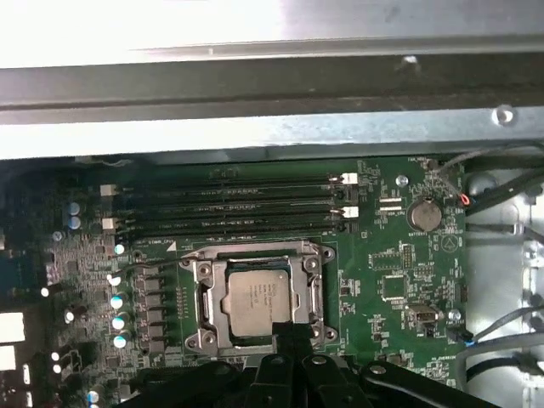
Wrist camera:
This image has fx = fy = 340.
<question>Between the green motherboard at x=399, y=281 and the case wall at x=272, y=94, which is further from where the shot was taken?</question>
<answer>the green motherboard</answer>
<question>What depth would a depth sensor at the camera report for pixel x=225, y=393? Roughly is fine. Write numbers in words.</question>
<answer>four inches</answer>
<question>Can you tell how far the cpu at x=259, y=297 is from the camera? Roughly is fine. Write numbers in words.</question>
<answer>nine inches</answer>
<question>Which is nearer to the camera, would you say: pixel x=223, y=34 or pixel x=310, y=393?</question>
<answer>pixel x=310, y=393</answer>
<question>How far is pixel x=225, y=393 to the cpu at x=259, y=297? Roughly is fine. Write numbers in words.</question>
<answer>five inches</answer>
<question>how far apart the green motherboard at x=399, y=281 and the case wall at x=272, y=94
Roughly is fine. Write numbers in words.</question>
<answer>eight inches</answer>
